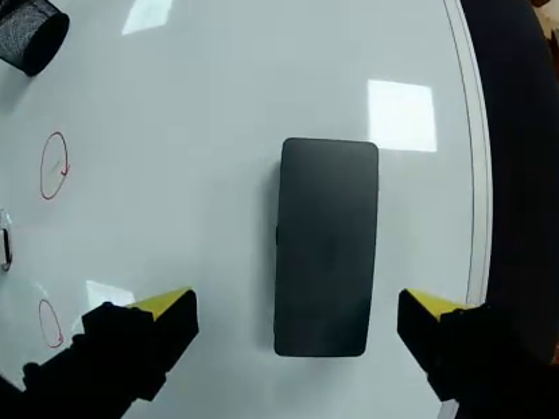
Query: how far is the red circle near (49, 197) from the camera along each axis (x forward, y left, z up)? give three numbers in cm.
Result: (18.2, 21.4, -0.5)
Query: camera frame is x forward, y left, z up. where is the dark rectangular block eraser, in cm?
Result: (13.8, -1.9, 0.7)
